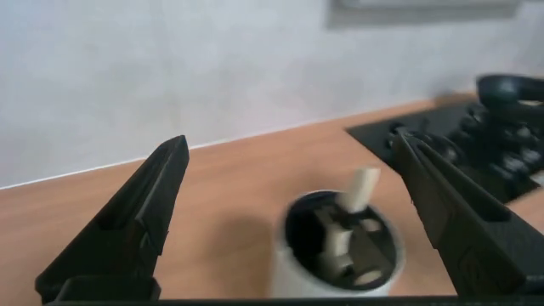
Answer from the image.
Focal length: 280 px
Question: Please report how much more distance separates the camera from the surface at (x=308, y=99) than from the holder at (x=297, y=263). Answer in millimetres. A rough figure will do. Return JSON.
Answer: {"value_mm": 543}

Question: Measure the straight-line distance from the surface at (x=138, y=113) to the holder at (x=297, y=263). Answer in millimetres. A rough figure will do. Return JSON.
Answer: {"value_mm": 518}

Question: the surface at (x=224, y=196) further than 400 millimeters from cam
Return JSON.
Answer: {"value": true}

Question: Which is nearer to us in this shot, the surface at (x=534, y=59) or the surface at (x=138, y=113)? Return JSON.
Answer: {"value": "surface at (x=138, y=113)"}

